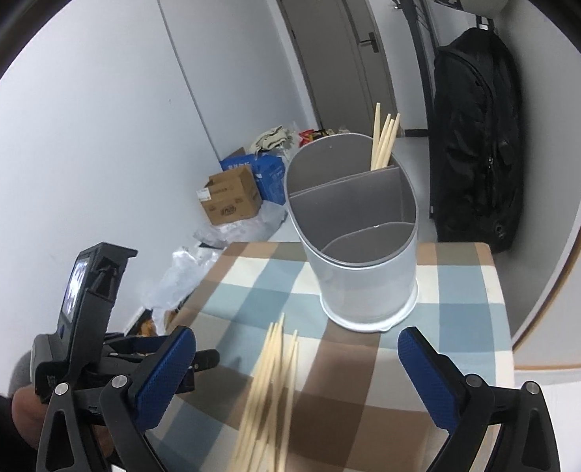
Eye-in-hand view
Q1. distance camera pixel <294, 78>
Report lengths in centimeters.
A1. 212.8 centimeters.

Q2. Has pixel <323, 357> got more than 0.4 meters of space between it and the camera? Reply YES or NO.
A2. NO.

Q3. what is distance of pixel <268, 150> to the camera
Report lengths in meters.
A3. 1.470 meters.

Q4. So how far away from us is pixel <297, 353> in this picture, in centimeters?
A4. 24.1 centimeters.

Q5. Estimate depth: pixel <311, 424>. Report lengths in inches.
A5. 6.7 inches.

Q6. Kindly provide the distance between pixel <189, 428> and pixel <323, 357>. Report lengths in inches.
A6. 6.8 inches.

